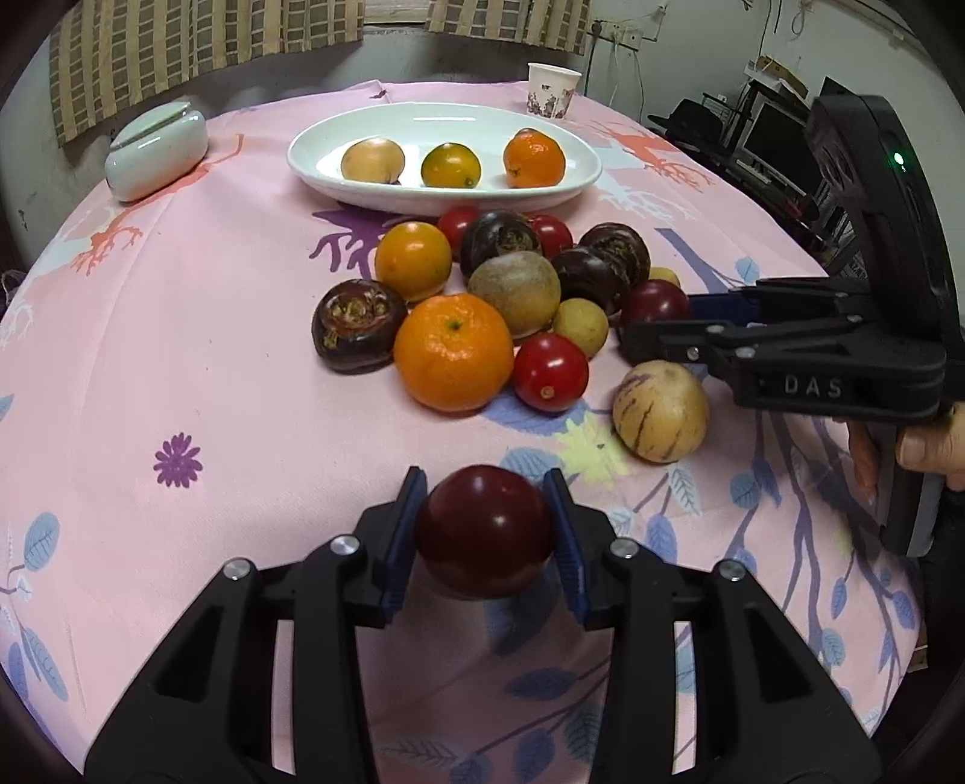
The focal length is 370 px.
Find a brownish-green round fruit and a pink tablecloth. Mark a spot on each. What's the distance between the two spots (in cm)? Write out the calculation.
Brownish-green round fruit: at (516, 293), depth: about 14.8 cm
Pink tablecloth: at (199, 338), depth: about 14.7 cm
Gap across the image: about 15.8 cm
Depth gap = 14.8 - 14.7 = 0.1 cm
Distance = sqrt(gap across the image^2 + depth gap^2) = sqrt(15.8^2 + 0.1^2) = 15.8 cm
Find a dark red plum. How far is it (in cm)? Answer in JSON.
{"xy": [484, 529], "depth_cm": 9.1}
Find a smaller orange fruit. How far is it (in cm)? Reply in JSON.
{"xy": [414, 260], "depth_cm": 15.7}
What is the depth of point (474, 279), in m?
0.153
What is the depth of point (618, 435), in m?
0.149
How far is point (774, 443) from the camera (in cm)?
15.6
